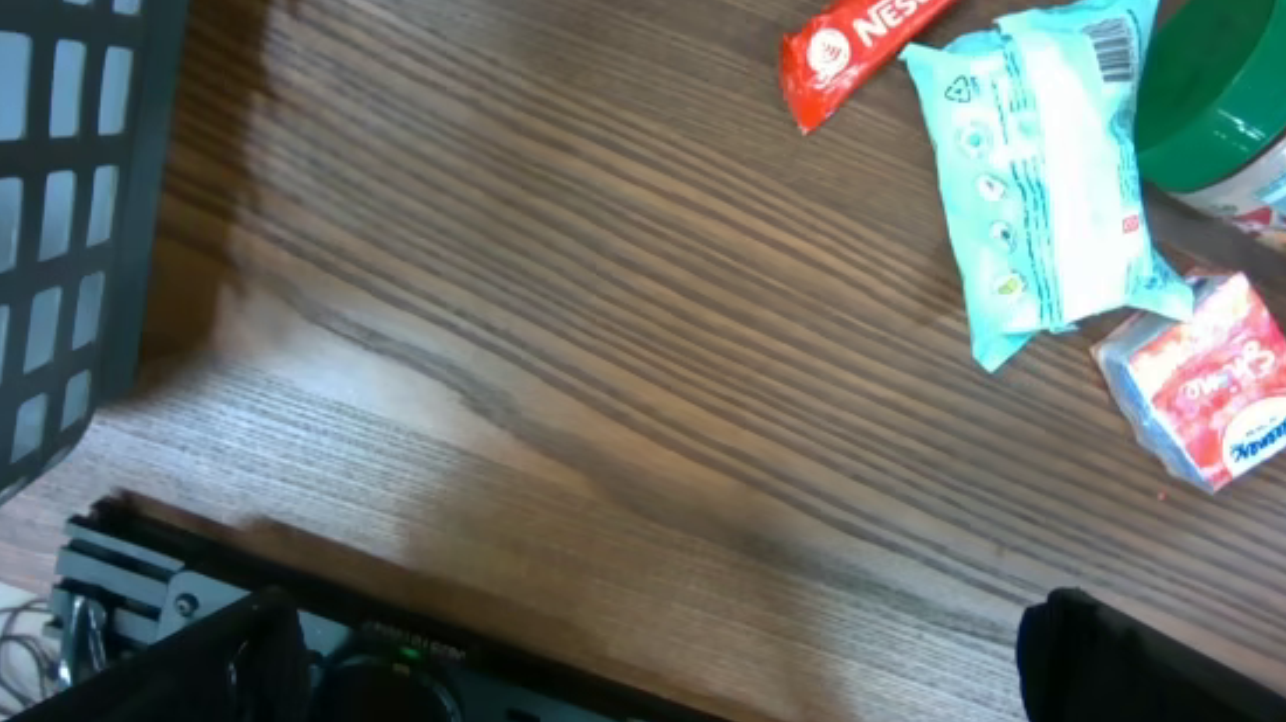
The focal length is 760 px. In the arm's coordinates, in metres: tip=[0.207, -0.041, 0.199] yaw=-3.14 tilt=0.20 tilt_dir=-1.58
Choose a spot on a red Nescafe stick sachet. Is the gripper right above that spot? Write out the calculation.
Red Nescafe stick sachet: pixel (854, 36)
Going straight down, the gripper lands at: (669, 309)
Error right in the picture ≈ 0.064 m
Error up in the picture ≈ 0.101 m
Picture right, in the arm's axes = (cos(yaw), sin(yaw)) = (cos(-3.14), sin(-3.14)) = (-1.000, -0.002)
Picture up, in the arm's axes = (-sin(yaw), cos(yaw)) = (0.002, -1.000)
Move = error right × picture right + error up × picture up = 0.064 × (-1.000, -0.002) + 0.101 × (0.002, -1.000) = (-0.064, -0.101) m
Target = tip + move = (0.207, -0.041) + (-0.064, -0.101) = (0.143, -0.142) m
Length of the move = √((-0.064)² + (-0.101)²) = 0.120 m
Lined up (within 0.02 m)? 0.120 ≥ 0.02, so no
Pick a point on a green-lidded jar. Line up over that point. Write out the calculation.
Green-lidded jar: pixel (1275, 127)
Going straight down, the gripper lands at: (669, 309)
Error right in the picture ≈ 0.178 m
Error up in the picture ≈ 0.071 m
Picture right, in the arm's axes = (cos(yaw), sin(yaw)) = (cos(-3.14), sin(-3.14)) = (-1.000, -0.002)
Picture up, in the arm's axes = (-sin(yaw), cos(yaw)) = (0.002, -1.000)
Move = error right × picture right + error up × picture up = 0.178 × (-1.000, -0.002) + 0.071 × (0.002, -1.000) = (-0.178, -0.071) m
Target = tip + move = (0.207, -0.041) + (-0.178, -0.071) = (0.029, -0.112) m
Length of the move = √((-0.178)² + (-0.071)²) = 0.192 m
Lined up before moving (within 0.02 m)? 0.192 ≥ 0.02, so no
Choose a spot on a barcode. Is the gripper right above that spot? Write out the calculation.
Barcode: pixel (1109, 33)
Going straight down, the gripper lands at: (669, 309)
Error right in the picture ≈ 0.142 m
Error up in the picture ≈ 0.100 m
Picture right, in the arm's axes = (cos(yaw), sin(yaw)) = (cos(-3.14), sin(-3.14)) = (-1.000, -0.002)
Picture up, in the arm's axes = (-sin(yaw), cos(yaw)) = (0.002, -1.000)
Move = error right × picture right + error up × picture up = 0.142 × (-1.000, -0.002) + 0.100 × (0.002, -1.000) = (-0.142, -0.100) m
Target = tip + move = (0.207, -0.041) + (-0.142, -0.100) = (0.065, -0.141) m
Length of the move = √((-0.142)² + (-0.100)²) = 0.174 m
Lined up (within 0.02 m)? 0.174 ≥ 0.02, so no
